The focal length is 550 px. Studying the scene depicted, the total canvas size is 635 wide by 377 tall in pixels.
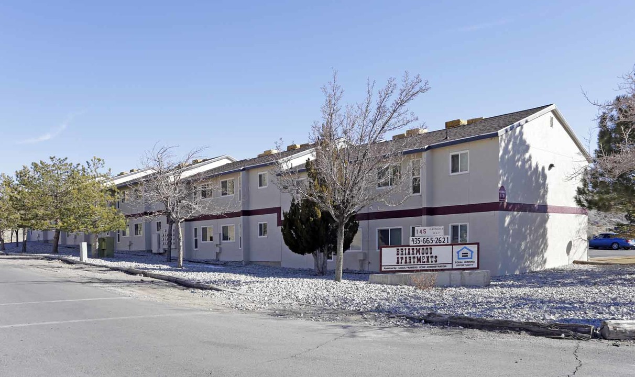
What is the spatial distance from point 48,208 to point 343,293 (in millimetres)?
27631

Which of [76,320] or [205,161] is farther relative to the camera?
[205,161]

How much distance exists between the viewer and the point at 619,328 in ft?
30.5

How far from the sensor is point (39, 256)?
35344mm

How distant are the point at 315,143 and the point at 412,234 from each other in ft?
26.4

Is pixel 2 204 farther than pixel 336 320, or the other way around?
pixel 2 204

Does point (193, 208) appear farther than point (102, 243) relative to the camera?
No

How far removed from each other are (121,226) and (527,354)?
32328 millimetres

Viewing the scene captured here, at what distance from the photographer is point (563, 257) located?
26.0 metres

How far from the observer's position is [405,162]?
24469 millimetres

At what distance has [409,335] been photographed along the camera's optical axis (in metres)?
9.91

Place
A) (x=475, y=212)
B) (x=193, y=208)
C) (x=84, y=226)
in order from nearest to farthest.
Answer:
(x=475, y=212) < (x=193, y=208) < (x=84, y=226)

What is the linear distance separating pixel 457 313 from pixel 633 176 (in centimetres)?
1096

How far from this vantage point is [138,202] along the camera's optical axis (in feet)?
137

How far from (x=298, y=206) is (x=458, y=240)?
690 centimetres

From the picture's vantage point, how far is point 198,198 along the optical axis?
28.5 metres

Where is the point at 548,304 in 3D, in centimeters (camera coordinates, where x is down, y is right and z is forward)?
(268, 533, 1264)

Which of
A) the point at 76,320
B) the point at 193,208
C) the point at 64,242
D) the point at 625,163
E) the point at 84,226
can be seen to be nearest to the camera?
the point at 76,320

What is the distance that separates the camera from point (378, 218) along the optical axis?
25.9 m

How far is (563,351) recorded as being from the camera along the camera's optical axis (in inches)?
332

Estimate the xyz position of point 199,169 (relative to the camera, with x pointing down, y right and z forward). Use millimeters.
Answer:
(-1396, -8866, 41094)

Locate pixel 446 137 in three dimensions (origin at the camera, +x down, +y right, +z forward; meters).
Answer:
(-2.28, 5.74, 24.42)

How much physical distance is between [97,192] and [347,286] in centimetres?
2412
